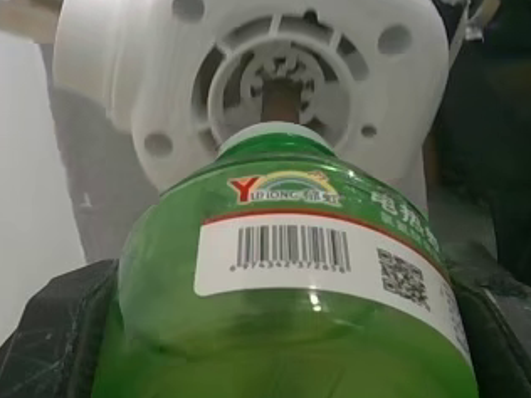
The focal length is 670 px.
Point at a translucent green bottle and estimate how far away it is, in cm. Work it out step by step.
Position in the image: (286, 378)
Endpoints: (119, 291), (469, 364)
Size in pixels = √((469 − 119)² + (364 − 291)²) = 358 px
Actual size ≈ 3.8 cm
Distance = focal length × actual size ÷ size in pixels = 670 × 3.8 ÷ 358 = 7.1 cm
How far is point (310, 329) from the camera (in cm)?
6.2
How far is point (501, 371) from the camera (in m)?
0.069
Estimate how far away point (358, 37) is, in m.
0.119
